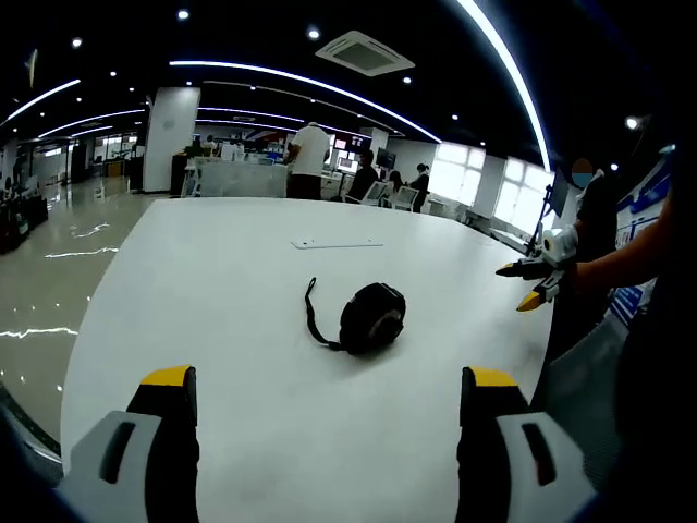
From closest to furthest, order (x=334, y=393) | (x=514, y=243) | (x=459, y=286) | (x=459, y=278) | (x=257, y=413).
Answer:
(x=257, y=413)
(x=334, y=393)
(x=459, y=286)
(x=459, y=278)
(x=514, y=243)

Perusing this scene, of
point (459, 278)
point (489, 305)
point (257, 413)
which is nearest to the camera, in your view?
point (257, 413)

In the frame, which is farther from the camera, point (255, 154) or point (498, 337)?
point (255, 154)

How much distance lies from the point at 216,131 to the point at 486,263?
7121 mm

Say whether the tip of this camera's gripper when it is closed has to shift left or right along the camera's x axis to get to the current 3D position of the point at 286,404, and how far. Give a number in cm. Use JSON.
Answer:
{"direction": "left", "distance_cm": 5.3}

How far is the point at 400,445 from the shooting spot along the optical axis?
16.5 centimetres

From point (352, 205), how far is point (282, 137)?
5920mm

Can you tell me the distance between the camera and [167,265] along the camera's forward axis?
1.159 ft

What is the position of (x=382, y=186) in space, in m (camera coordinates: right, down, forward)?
(0.687, -1.167, 3.275)

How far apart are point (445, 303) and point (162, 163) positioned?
576.4 centimetres

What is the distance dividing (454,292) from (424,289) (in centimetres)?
9.4

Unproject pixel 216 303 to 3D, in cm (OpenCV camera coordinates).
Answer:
(-17.9, 5.8, 30.4)

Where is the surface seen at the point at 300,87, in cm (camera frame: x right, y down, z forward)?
(-86.8, -413.8, 415.9)

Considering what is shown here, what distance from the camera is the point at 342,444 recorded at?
163mm

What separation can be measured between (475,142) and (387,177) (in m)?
3.08

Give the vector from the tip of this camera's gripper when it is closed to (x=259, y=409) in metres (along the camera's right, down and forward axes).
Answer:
(-0.078, 0.081, 0.064)

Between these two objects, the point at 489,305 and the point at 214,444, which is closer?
the point at 214,444

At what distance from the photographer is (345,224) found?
2.793 feet

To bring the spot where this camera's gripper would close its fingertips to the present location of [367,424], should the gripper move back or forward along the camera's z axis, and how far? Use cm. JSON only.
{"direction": "forward", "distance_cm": 7.1}

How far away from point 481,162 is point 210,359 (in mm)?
6814

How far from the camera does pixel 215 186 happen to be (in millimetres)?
930

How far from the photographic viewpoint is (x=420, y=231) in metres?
1.07

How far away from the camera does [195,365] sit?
0.658ft

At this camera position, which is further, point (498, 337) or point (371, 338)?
point (498, 337)

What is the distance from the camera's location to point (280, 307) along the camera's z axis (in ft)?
1.10

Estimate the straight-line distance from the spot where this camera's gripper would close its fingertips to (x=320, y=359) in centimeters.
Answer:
15.7

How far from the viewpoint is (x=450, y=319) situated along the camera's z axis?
0.39m
